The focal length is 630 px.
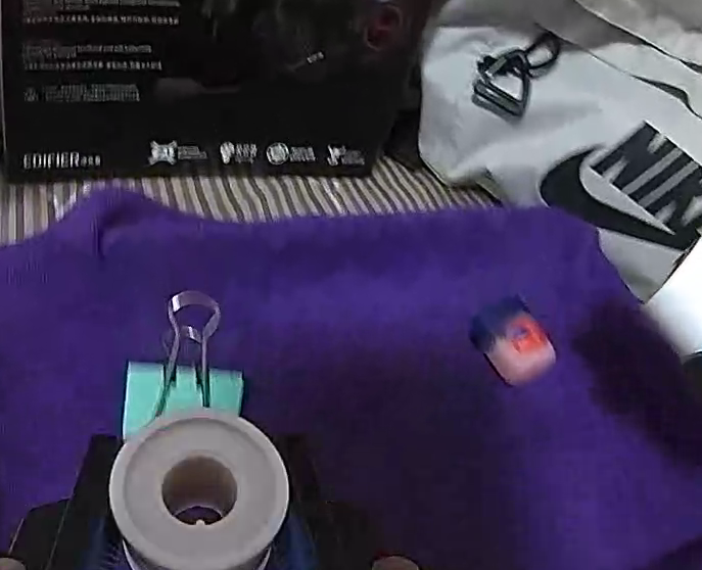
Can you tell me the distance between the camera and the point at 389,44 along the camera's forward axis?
30.9 centimetres

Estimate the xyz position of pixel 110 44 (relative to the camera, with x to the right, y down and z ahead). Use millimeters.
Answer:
(-102, -108, 249)

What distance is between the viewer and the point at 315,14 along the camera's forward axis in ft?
0.918

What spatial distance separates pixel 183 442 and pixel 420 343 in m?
0.202

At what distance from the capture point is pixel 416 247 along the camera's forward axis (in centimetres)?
30.0

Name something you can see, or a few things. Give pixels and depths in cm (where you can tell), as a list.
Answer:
- grey spool-like roll [198,511]
- teal binder clip [186,388]: 21.1 cm
- purple cloth [411,453]: 24.4 cm
- grey Nike bag [644,98]: 32.0 cm

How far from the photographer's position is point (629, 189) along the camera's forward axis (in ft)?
1.075

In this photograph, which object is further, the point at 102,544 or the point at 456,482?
the point at 456,482

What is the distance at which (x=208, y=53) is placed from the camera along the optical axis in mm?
274

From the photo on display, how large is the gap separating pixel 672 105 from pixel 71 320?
33.0 cm

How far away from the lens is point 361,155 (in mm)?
361

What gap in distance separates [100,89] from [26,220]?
73mm

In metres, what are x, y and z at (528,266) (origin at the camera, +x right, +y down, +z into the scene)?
(0.097, -0.010, 0.332)

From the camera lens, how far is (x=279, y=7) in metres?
0.270

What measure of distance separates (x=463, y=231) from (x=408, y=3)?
11.7 cm

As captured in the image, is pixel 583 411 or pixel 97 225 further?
pixel 583 411

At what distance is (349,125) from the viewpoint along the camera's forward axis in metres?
0.339
